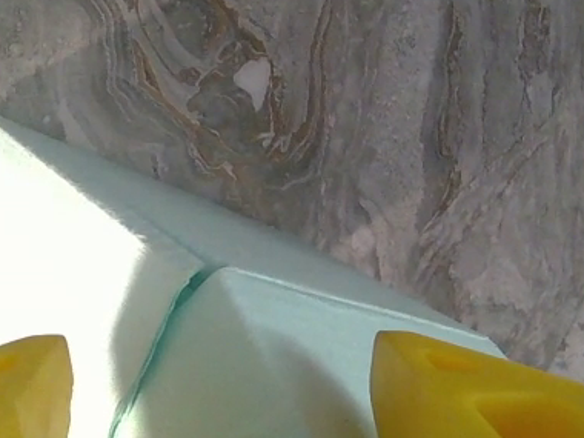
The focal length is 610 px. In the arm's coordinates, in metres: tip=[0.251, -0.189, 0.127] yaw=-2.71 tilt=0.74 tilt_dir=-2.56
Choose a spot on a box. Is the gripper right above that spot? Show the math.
Box: pixel (169, 305)
Spot straight below the gripper: (182, 337)
Offset right in the image ≈ 0.003 m
Offset up in the image ≈ 0.001 m
Image right, in the arm's axes = (cos(yaw), sin(yaw)) = (cos(-2.71), sin(-2.71)) = (-0.908, -0.418)
Image up, in the arm's axes = (-sin(yaw), cos(yaw)) = (0.418, -0.908)
Move = offset right * image right + offset up * image up = 0.003 * (-0.908, -0.418) + 0.001 * (0.418, -0.908) = (-0.002, -0.002) m
Target = tip + move = (0.251, -0.189) + (-0.002, -0.002) = (0.249, -0.191) m
Length of the move = sqrt((-0.002)^2 + (-0.002)^2) = 0.003 m
Lined up (within 0.02 m)? 0.003 < 0.02, so yes
